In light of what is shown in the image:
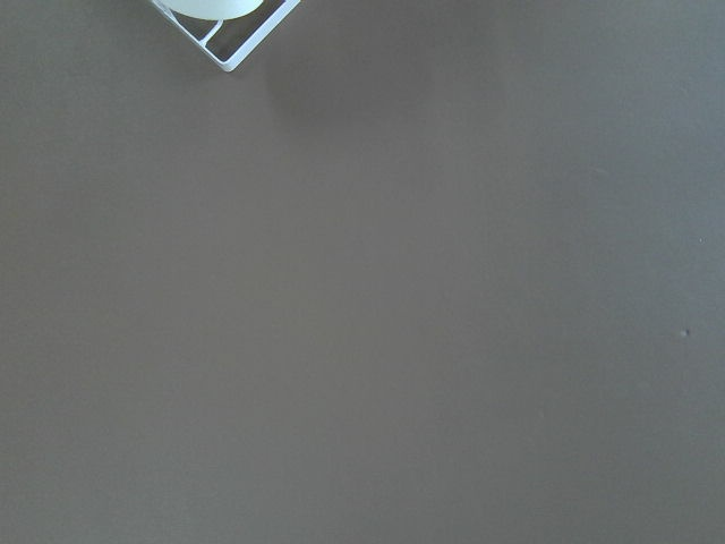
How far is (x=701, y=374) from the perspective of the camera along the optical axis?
393 mm

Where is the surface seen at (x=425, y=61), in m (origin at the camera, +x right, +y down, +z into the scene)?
(0.049, -0.167, 0.411)

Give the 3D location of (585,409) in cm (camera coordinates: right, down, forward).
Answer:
(16.5, 10.0, 39.1)

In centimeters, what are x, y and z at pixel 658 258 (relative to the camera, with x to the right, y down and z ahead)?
(22.5, -1.2, 40.0)

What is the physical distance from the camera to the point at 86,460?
39.0 centimetres

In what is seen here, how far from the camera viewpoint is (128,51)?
41.2 centimetres

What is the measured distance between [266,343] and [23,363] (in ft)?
0.60

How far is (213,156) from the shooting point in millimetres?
407

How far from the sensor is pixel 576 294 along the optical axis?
0.40 meters

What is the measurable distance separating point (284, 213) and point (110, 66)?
7.12 inches

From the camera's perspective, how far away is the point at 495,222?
402 millimetres

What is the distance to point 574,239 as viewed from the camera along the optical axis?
1.316ft

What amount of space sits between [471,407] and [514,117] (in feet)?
0.73

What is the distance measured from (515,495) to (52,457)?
34.4cm

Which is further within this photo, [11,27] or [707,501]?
[11,27]

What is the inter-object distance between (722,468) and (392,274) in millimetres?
283

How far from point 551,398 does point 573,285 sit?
0.284ft

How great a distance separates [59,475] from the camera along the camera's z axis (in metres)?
0.39

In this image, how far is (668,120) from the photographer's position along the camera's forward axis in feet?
1.34

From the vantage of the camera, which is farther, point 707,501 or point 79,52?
point 79,52
